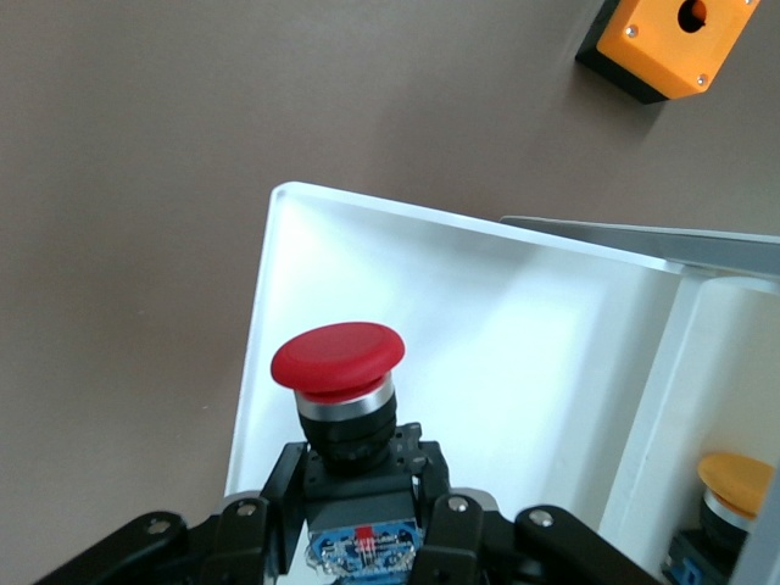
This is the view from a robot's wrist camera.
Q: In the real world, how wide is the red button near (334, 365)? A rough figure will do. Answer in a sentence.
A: To fit around the red button near (334, 365), the fingers should spread 4 cm.
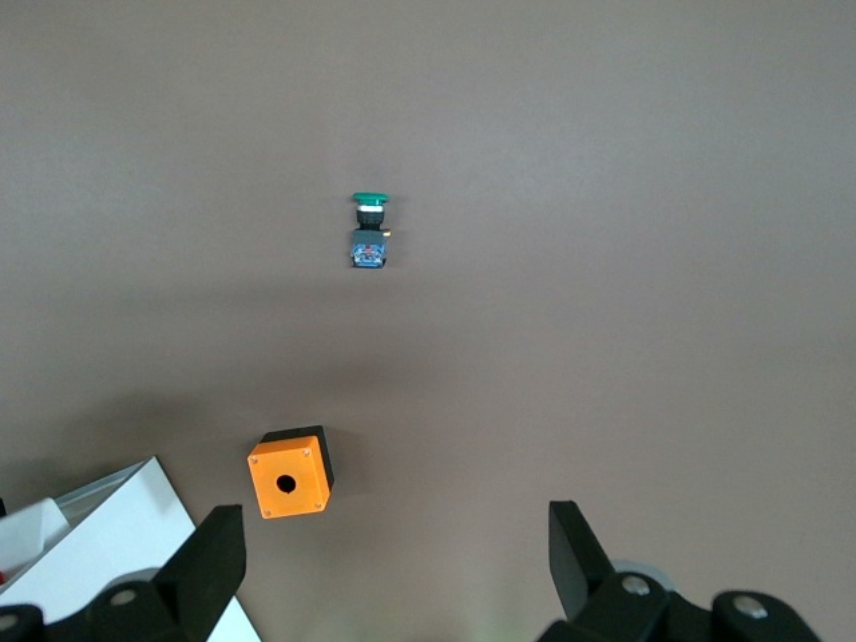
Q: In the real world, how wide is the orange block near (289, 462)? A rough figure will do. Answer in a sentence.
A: To fit around the orange block near (289, 462), the fingers should spread 8 cm.
